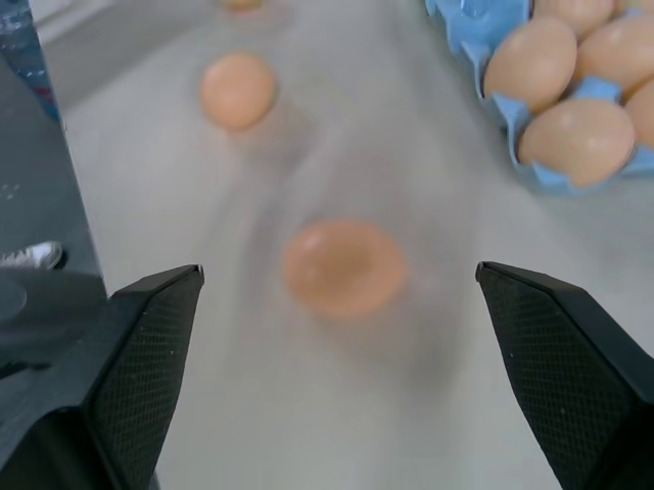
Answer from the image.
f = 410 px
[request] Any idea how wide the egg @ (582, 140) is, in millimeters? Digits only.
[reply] 45
